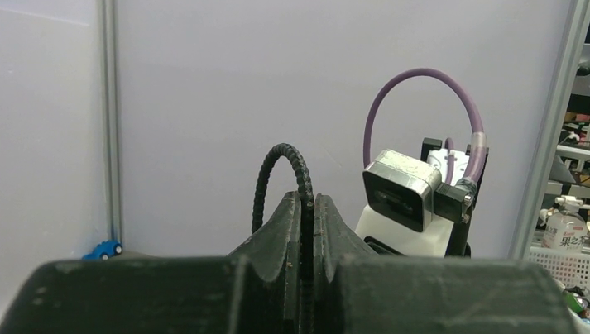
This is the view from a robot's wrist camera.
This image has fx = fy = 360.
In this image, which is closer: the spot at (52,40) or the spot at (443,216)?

spot at (443,216)

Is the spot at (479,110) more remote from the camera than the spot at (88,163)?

no

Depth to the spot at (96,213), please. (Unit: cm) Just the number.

94.9

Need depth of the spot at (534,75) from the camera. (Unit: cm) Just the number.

71.0

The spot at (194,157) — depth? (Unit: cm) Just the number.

91.5

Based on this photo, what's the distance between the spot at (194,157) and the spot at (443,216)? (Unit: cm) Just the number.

78.5

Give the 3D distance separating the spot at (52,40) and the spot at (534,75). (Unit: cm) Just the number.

100.3

